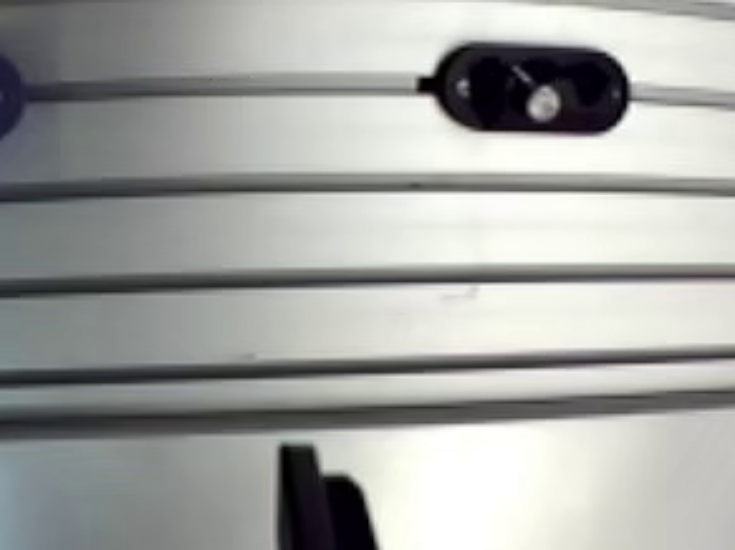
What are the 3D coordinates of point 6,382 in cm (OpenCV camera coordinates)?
(-19.1, 5.6, 48.7)

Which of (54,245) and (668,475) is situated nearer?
(54,245)

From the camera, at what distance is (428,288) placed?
51.6 cm

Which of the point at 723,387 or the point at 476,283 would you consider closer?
the point at 476,283

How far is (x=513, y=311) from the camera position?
1.733 ft

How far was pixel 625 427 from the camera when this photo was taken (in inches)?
21.60

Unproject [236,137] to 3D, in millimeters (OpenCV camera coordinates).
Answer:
(-64, -69, 476)

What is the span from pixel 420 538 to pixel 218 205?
223 millimetres

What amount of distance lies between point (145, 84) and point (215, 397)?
16.9 cm

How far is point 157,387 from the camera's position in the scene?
1.649 ft

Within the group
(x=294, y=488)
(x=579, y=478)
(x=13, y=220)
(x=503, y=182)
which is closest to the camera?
(x=294, y=488)

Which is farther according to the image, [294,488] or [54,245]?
[54,245]

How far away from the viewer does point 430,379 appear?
53.1cm

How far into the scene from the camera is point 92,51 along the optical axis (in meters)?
0.452

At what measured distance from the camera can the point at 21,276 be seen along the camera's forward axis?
0.473 m

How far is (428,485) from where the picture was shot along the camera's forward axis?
53.6 cm

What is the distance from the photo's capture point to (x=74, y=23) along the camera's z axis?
1.465ft

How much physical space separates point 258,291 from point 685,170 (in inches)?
9.79

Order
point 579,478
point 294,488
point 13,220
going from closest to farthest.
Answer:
point 294,488 < point 13,220 < point 579,478

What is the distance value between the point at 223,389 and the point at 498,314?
15.5 cm

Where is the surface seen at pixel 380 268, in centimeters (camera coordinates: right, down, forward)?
(0.7, -0.3, 51.1)

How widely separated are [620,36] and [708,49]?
2.23 inches

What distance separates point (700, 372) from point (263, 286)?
0.270 metres
